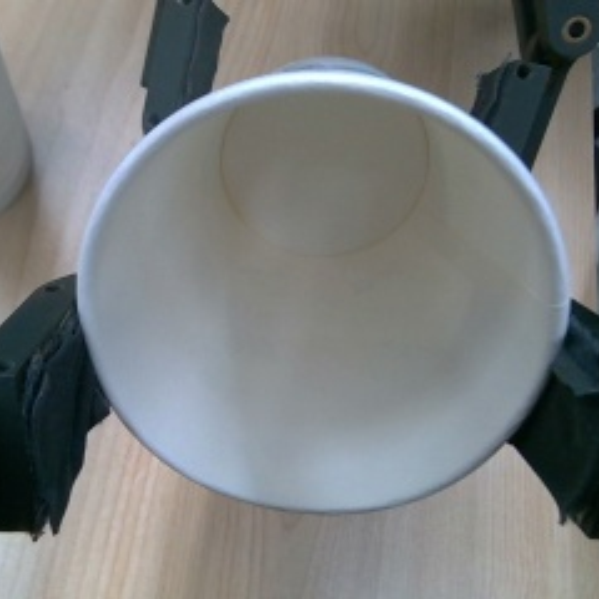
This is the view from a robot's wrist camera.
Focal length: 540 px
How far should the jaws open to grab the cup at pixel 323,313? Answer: About 6.9 cm.
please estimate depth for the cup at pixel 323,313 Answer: About 12.9 cm.
